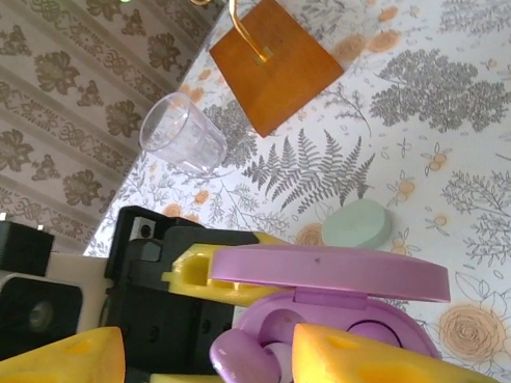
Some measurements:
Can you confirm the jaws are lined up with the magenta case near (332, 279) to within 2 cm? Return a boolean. False
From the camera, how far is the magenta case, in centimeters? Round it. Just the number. 9
